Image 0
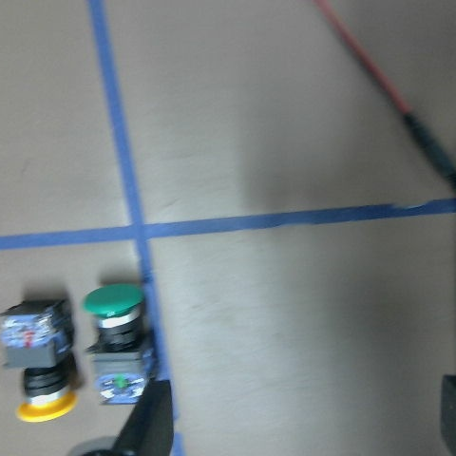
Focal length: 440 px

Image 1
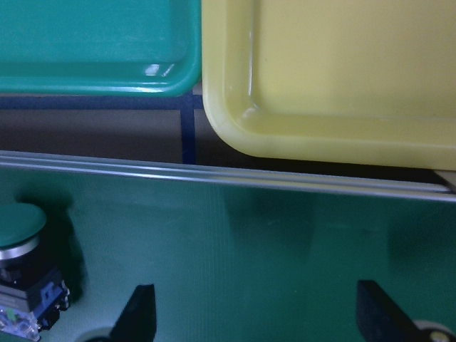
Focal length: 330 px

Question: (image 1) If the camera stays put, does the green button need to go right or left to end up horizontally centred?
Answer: right

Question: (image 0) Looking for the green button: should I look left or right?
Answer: left

